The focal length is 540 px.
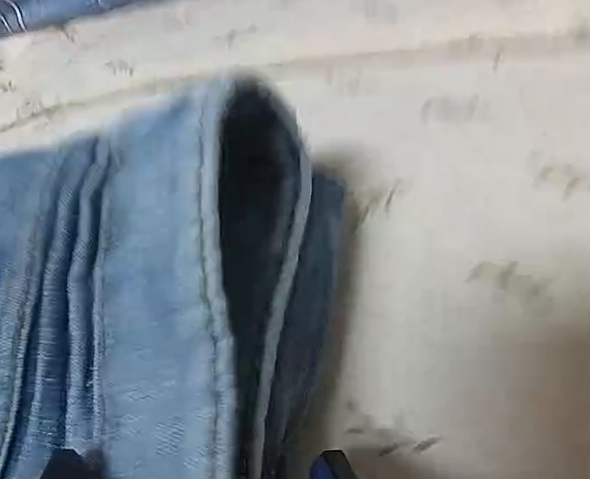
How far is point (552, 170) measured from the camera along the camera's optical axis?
165 millimetres

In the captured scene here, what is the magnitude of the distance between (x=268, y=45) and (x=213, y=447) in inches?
7.99

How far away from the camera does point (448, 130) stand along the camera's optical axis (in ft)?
0.62

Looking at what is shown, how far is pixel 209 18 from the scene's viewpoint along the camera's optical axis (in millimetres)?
281

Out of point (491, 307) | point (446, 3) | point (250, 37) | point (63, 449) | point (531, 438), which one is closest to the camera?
point (63, 449)

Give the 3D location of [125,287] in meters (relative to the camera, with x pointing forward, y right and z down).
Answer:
(0.121, -0.039, 0.011)

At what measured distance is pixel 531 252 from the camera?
15.3 cm

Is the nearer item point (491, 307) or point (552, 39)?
point (491, 307)

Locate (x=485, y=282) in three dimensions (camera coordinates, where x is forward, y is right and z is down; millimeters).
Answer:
(152, 57, 11)

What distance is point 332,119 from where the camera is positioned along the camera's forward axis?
8.27 inches

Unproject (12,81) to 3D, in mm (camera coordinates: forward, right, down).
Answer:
(328, -190, -118)

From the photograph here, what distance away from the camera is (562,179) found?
0.16 m

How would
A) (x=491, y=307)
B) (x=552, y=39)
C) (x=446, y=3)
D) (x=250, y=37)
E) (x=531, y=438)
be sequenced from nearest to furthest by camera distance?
(x=531, y=438) → (x=491, y=307) → (x=552, y=39) → (x=446, y=3) → (x=250, y=37)

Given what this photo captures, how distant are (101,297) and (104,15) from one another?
27.7cm

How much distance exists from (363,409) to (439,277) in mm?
46

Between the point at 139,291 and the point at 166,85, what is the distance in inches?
6.70

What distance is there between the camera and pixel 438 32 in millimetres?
218

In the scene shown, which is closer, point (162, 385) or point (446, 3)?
point (162, 385)

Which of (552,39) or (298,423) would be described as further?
(552,39)

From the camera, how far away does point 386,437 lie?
0.14 m

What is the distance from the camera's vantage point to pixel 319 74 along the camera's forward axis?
23.0 centimetres

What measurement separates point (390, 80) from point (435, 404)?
0.13m

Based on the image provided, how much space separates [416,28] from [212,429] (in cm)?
19.5
